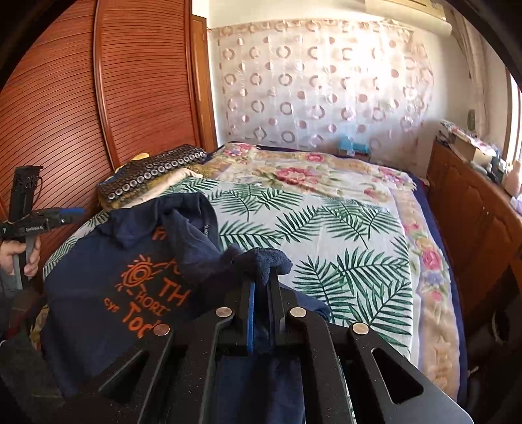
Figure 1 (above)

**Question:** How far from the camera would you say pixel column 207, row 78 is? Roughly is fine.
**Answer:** 177 centimeters.

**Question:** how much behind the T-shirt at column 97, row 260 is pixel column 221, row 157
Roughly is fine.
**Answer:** 106 centimeters.

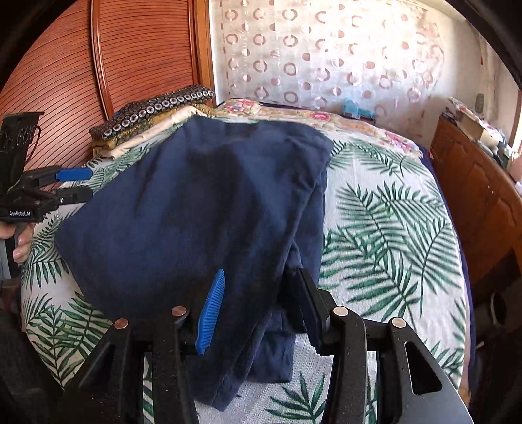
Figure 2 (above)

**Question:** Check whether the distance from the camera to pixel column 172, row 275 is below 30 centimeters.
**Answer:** Yes.

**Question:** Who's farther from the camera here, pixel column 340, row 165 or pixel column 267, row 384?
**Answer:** Pixel column 340, row 165.

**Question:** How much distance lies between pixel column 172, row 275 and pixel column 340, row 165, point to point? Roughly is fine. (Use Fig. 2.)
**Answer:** 24 centimeters.

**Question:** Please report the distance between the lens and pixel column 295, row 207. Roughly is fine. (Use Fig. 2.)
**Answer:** 19 centimeters.

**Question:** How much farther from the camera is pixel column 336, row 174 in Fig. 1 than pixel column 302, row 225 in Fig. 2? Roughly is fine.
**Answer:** 93 centimeters.

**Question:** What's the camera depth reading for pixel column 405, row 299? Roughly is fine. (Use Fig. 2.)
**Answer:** 14 centimeters.

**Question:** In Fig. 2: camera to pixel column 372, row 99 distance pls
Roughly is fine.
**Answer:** 139 centimeters.

